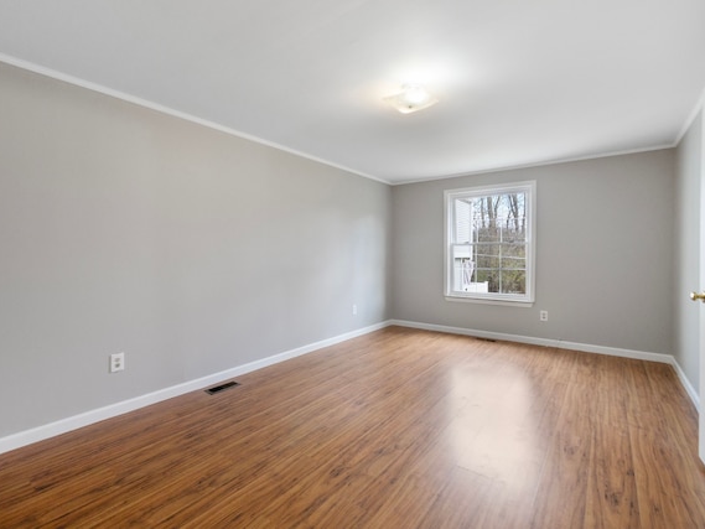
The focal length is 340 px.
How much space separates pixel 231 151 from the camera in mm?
3236

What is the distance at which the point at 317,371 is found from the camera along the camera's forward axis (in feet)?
11.3

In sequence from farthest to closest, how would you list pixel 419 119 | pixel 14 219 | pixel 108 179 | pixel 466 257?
pixel 466 257, pixel 419 119, pixel 108 179, pixel 14 219

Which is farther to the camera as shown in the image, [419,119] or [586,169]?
[586,169]

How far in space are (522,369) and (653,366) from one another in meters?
1.44

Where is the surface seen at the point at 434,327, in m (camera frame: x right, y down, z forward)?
(1.26, 0.97, 5.22)

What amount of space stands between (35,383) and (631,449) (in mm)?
3664

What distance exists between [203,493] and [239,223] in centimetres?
225

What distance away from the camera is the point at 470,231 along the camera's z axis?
5043 mm

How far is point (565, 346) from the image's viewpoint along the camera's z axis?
418 centimetres

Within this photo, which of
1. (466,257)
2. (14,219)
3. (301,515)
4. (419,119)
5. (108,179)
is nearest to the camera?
(301,515)

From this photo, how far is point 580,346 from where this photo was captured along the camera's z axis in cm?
409

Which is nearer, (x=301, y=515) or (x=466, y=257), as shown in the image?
(x=301, y=515)

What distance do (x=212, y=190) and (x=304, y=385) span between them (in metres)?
1.94

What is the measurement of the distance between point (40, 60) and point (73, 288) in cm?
140

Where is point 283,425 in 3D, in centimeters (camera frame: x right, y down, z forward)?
(-48, 111, 237)

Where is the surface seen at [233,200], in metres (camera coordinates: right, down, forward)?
(-1.12, -0.61, 3.25)

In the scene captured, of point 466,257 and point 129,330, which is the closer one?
point 129,330

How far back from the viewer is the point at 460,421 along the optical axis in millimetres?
2383

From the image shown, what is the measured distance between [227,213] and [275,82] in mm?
1323

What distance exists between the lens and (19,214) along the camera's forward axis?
2105 millimetres

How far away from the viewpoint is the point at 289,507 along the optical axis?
1586 millimetres

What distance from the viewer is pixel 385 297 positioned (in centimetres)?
551
